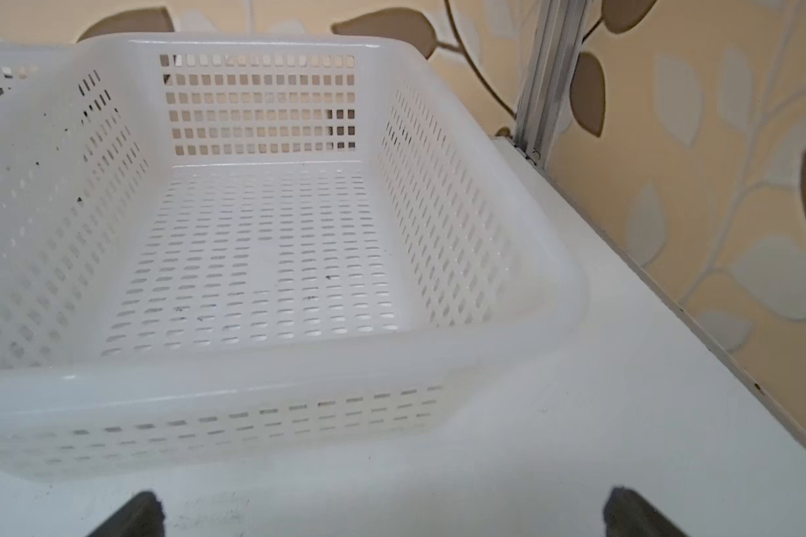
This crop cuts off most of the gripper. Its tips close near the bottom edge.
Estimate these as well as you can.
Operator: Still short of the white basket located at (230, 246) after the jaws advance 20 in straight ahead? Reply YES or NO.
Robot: NO
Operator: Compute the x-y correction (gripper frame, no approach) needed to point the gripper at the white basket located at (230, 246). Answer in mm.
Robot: left 108 mm, down 47 mm
